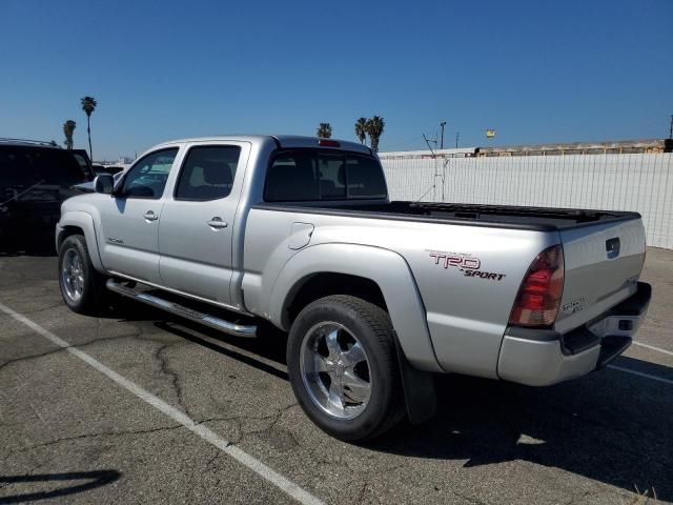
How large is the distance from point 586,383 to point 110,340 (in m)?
4.27

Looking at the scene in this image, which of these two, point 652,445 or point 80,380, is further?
point 80,380

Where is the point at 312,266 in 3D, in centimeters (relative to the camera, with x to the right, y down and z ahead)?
(-15, 9, 346)

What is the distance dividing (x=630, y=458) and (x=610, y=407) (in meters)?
0.80

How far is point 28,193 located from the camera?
965 cm

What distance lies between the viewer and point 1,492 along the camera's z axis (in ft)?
9.10

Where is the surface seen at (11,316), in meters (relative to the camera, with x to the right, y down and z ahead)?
(-3.58, 0.70, 6.05)

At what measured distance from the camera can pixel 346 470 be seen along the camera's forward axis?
3.07m

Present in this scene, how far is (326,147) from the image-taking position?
15.8 ft

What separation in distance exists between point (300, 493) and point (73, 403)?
1.93 metres

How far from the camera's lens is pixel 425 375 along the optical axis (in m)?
3.17

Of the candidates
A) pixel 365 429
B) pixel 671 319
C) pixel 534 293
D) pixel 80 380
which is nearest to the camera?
pixel 534 293

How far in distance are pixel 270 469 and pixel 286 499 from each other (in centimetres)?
28

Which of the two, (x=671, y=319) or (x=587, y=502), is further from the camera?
(x=671, y=319)

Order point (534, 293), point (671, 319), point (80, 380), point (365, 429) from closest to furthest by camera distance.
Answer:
point (534, 293)
point (365, 429)
point (80, 380)
point (671, 319)

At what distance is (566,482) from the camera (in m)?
3.04

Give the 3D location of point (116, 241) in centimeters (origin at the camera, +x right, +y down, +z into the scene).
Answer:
(-217, -11, 542)

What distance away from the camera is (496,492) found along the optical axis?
2.90 metres

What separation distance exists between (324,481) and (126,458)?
45.0 inches

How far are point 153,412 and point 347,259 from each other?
5.65 feet

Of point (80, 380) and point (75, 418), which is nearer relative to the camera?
point (75, 418)

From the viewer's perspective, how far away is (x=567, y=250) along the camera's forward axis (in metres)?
2.71

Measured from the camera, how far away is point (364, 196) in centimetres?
530
